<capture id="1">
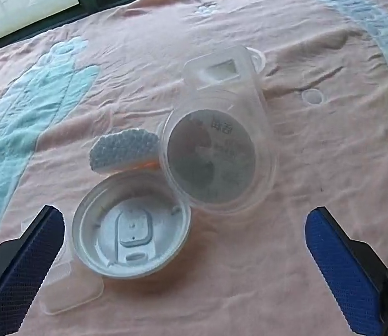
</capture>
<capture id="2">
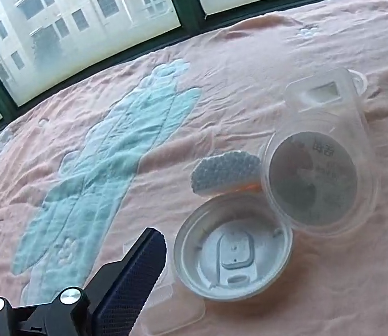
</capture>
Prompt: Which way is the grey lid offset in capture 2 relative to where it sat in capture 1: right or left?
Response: right

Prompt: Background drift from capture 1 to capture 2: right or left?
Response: right

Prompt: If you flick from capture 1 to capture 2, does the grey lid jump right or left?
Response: right

